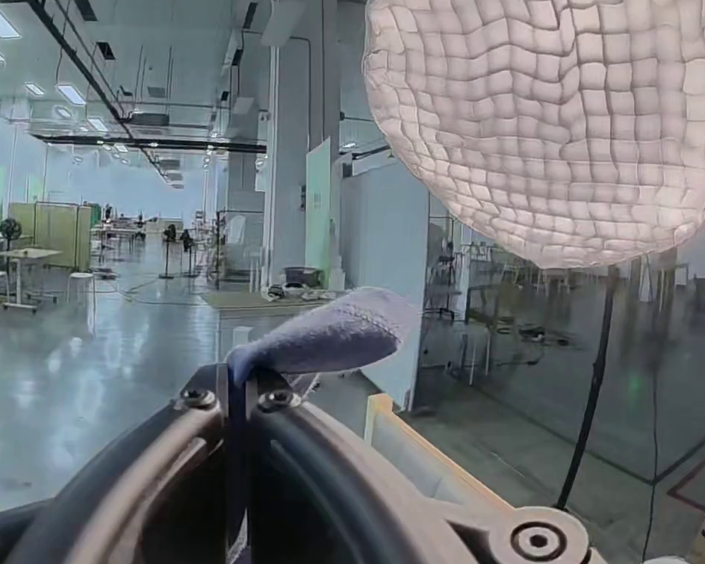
[request] Estimate depth: pixel (107, 424). Reply in plain English.
[reply] Maybe 2.52 m.
[request] From where this photo was taken, how far away is pixel (153, 391)? Reply in plain English.
[reply] That's 3.17 m.
[request] So how far away from us is pixel (345, 408) in this picture? Reply in plain English.
[reply] It's roughly 3.41 m from the lens.
[request] Compare pixel (69, 455) with pixel (193, 166): which one is closer to the camera? Reply in plain English.
[reply] I'd say pixel (69, 455).
[request] Estimate the camera's range to pixel (142, 340). Reply in plain English.
[reply] Roughly 4.30 m from the viewpoint.
